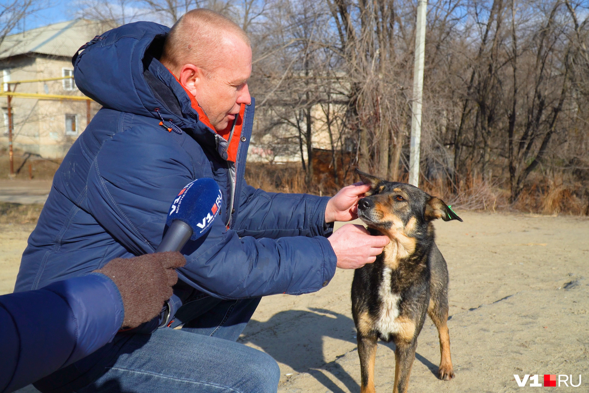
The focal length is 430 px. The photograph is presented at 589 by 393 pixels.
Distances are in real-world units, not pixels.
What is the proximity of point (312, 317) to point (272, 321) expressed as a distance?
0.43 metres

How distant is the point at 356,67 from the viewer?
10.3 m

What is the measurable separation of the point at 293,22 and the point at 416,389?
10.1 metres

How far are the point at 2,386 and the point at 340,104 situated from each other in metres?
11.3

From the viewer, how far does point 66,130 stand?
27.2 metres

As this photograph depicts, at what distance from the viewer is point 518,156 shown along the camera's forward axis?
12039mm

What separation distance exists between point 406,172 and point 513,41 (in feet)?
15.2

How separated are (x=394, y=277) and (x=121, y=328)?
198 cm

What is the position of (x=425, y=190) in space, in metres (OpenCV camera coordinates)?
(3.51, -0.16, 11.51)

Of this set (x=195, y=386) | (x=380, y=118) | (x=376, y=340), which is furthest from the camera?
(x=380, y=118)

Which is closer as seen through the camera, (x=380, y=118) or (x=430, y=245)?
(x=430, y=245)

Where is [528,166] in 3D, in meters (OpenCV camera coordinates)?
(6.54, -0.85, 12.05)

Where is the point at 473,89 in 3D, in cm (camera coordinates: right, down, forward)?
(521, -311, 1255)

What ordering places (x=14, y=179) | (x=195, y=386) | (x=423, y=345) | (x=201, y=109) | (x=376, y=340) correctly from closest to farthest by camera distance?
(x=195, y=386)
(x=201, y=109)
(x=376, y=340)
(x=423, y=345)
(x=14, y=179)

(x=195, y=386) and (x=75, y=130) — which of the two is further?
(x=75, y=130)

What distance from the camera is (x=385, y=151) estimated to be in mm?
11320

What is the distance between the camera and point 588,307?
165 inches

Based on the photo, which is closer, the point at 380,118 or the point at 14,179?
the point at 380,118

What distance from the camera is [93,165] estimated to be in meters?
1.84

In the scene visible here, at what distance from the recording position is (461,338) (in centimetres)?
379

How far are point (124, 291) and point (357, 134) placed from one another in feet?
35.1

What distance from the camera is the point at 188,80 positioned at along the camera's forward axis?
2.24 m

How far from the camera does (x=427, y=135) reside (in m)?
10.8
